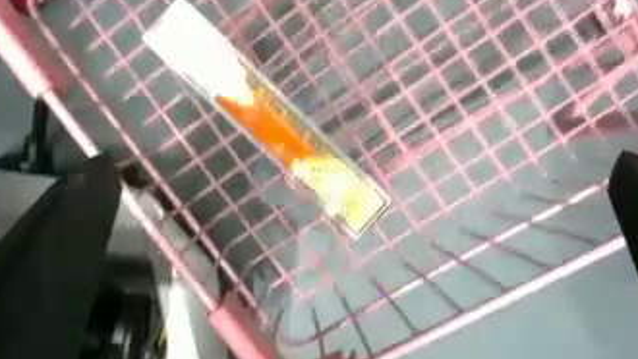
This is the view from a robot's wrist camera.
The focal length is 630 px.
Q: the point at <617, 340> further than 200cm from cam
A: no
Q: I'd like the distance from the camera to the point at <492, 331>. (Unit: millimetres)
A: The point at <492, 331> sits about 1091mm away.
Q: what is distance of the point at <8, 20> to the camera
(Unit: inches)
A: 14.1in from the camera.
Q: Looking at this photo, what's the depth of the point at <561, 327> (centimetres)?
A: It's about 109.2cm away.
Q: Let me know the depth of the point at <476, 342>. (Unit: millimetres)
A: Roughly 1097mm from the viewpoint.
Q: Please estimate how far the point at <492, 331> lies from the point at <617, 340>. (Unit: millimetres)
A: The distance is about 220mm.
